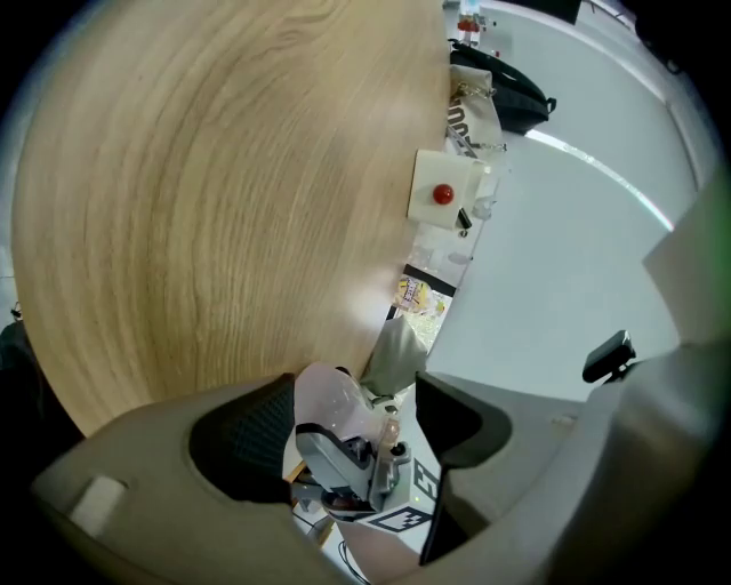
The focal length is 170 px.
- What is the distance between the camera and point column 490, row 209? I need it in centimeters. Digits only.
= 41.0
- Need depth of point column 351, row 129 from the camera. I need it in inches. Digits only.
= 3.6
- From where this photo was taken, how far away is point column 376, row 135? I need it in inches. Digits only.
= 4.6
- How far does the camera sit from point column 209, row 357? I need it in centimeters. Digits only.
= 6.4
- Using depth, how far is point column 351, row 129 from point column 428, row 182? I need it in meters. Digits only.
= 0.186
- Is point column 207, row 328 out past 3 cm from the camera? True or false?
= True.
